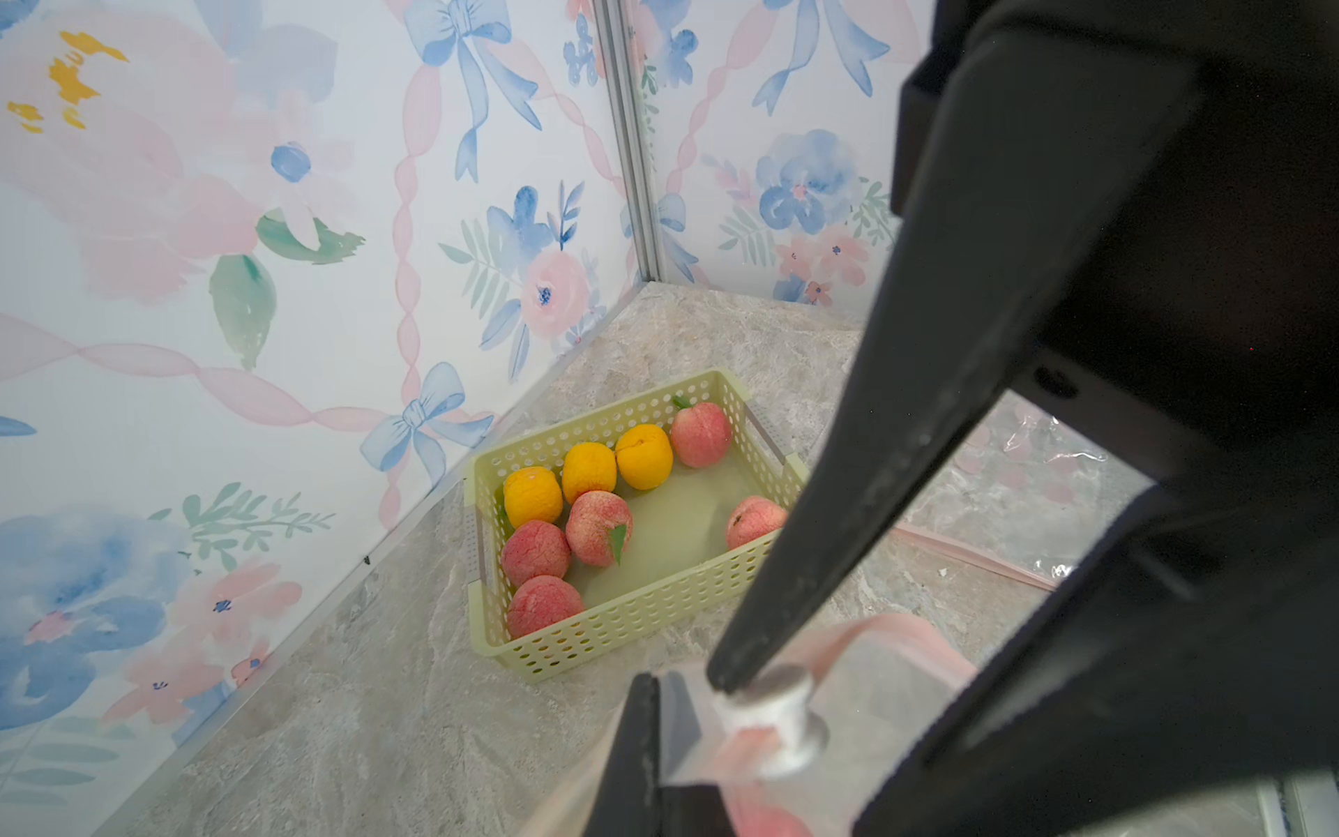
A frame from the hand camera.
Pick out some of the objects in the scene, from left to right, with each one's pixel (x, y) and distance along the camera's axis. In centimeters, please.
- yellow orange fruit: [531, 493]; 46.9 cm
- pink peach: [537, 547]; 42.3 cm
- pink peach: [540, 602]; 38.2 cm
- yellow orange fruit: [588, 466]; 48.0 cm
- pink peach: [594, 518]; 43.0 cm
- yellow orange fruit: [644, 454]; 49.0 cm
- light green plastic basket: [676, 563]; 45.4 cm
- pink peach: [701, 434]; 49.4 cm

